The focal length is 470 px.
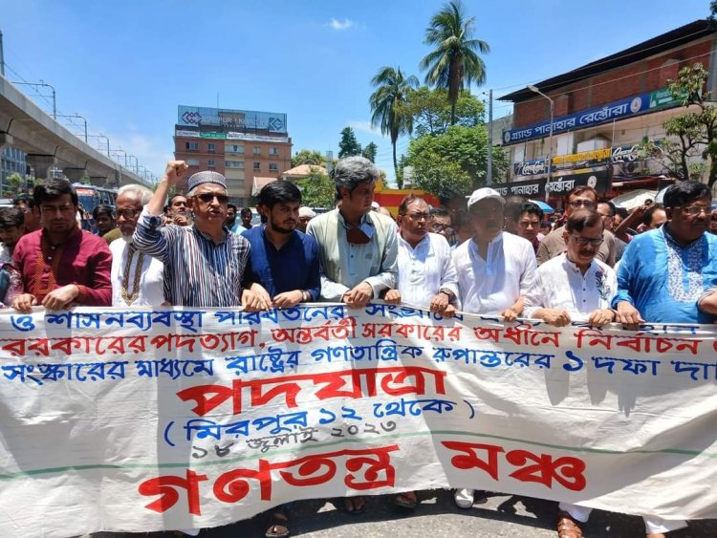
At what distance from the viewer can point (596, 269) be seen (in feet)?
8.83

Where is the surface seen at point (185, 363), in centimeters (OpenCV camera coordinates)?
(-89, 49, 239)

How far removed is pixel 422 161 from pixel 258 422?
30636 millimetres

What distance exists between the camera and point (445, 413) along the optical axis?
8.61ft

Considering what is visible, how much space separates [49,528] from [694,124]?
1545cm

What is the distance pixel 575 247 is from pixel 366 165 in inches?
49.8

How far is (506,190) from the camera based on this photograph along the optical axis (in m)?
25.8

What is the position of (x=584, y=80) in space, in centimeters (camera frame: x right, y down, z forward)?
(1414, -1178, 2908)

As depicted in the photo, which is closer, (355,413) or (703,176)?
(355,413)

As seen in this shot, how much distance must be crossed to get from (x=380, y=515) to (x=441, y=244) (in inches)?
65.0

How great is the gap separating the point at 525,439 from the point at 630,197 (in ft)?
70.9

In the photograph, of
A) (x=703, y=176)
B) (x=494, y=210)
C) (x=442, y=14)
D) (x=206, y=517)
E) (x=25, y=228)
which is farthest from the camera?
(x=442, y=14)

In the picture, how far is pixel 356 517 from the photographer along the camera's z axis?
2584 millimetres

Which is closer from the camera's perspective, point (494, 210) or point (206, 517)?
point (206, 517)

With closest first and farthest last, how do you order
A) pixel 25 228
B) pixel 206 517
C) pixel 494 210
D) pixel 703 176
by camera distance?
1. pixel 206 517
2. pixel 494 210
3. pixel 25 228
4. pixel 703 176

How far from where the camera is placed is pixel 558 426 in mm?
2541

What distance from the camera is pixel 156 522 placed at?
235 centimetres

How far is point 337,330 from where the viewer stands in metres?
2.59

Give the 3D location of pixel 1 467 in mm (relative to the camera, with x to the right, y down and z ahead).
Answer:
(-1702, 948, 2217)

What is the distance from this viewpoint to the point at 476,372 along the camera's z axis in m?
2.61

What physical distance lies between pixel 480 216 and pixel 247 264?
147 centimetres

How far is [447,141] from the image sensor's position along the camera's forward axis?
108ft

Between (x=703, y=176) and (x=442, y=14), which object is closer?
(x=703, y=176)
